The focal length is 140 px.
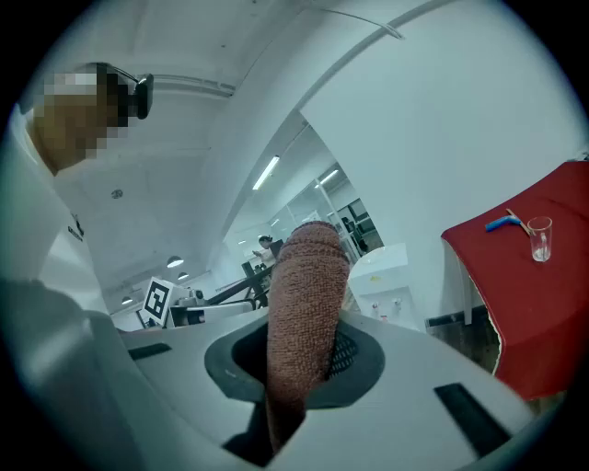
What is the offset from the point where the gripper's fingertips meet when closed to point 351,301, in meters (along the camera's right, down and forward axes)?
(0.812, 0.902, 1.776)

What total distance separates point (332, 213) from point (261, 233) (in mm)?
2635

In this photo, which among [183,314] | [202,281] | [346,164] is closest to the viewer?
[183,314]

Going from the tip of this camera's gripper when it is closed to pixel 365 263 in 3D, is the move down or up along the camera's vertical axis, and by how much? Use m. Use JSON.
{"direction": "down", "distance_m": 0.087}

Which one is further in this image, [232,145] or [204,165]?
[204,165]

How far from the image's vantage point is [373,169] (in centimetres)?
79.9

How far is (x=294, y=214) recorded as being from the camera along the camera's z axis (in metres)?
4.112

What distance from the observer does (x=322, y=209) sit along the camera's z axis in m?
3.431

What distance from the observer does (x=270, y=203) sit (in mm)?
4570

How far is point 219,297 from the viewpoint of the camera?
4.187 ft

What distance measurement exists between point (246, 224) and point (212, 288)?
147.88 inches

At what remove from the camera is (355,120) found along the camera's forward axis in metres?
0.751

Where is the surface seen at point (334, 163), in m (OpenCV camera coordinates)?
(0.823, -1.608, 2.771)

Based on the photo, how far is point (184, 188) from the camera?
2.817 meters

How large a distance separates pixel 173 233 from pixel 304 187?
437.8 cm

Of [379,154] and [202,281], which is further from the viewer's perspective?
[202,281]

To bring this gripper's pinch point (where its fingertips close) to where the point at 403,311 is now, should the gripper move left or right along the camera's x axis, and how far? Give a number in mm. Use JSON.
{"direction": "right", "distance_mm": 504}

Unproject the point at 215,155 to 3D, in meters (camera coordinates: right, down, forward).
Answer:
(-1.459, -1.464, 2.095)

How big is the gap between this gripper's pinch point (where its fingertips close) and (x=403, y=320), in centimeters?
76.0

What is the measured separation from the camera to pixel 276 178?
397.1 centimetres

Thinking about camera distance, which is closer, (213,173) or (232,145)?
(232,145)

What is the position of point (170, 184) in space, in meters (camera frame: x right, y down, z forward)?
(-2.892, -1.208, 2.435)

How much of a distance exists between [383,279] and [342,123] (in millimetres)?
1039

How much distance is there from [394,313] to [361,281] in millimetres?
242

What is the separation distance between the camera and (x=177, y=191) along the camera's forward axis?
2763mm

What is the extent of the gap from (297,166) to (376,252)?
10.922 ft

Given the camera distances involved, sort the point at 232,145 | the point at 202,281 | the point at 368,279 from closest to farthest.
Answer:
the point at 368,279, the point at 232,145, the point at 202,281
